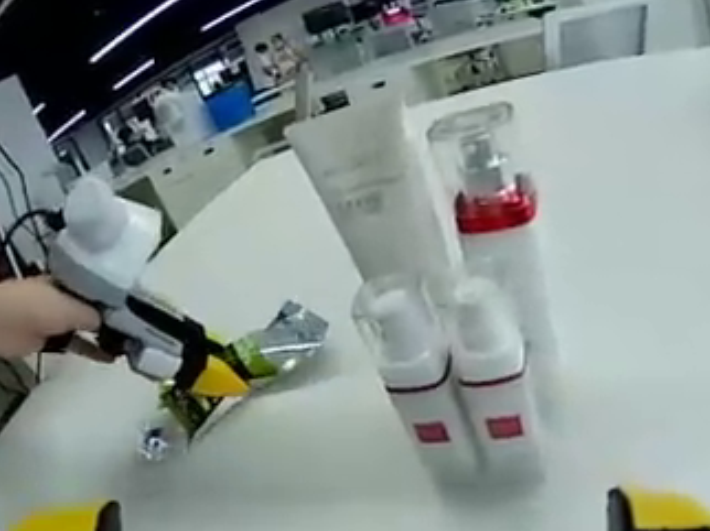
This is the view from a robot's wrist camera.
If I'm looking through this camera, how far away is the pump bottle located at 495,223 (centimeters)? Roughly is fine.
Roughly 20 centimeters from the viewpoint.

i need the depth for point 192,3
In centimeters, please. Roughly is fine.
The camera is 476 centimeters from point 192,3.

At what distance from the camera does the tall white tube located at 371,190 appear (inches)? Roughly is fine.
The tall white tube located at 371,190 sits about 9 inches away.

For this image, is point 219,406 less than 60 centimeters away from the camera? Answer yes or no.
Yes

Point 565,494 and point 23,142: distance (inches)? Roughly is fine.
It's about 197 inches.

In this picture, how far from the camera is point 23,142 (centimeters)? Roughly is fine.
362 centimeters.

